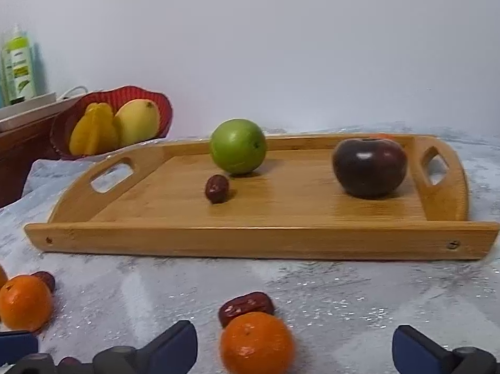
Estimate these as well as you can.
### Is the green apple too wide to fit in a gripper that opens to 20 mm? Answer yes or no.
Yes

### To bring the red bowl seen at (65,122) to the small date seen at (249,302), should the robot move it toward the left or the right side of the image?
Right

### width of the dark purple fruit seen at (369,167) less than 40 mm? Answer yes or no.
No

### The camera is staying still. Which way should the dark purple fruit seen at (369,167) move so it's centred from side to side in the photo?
Left

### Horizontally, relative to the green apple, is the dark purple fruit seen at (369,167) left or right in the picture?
Right

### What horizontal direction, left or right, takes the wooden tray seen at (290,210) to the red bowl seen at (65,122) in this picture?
Left

